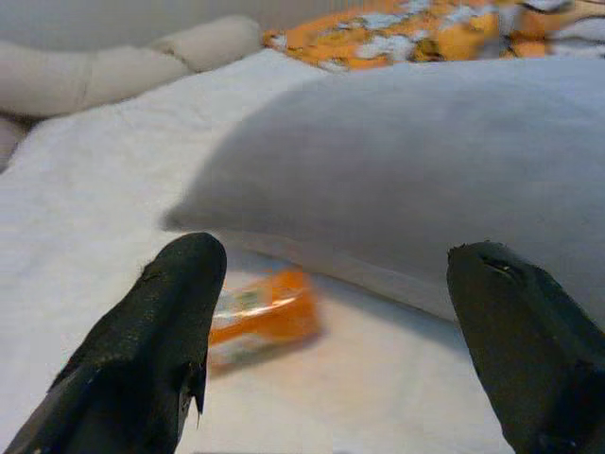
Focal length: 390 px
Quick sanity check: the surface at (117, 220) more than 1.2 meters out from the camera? no
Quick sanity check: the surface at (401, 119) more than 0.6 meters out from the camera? no
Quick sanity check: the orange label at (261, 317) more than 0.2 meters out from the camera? yes
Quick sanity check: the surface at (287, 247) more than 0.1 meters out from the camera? yes
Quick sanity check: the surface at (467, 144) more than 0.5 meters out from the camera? no
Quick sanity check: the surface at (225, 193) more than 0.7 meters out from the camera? no
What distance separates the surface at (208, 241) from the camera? 0.095 meters
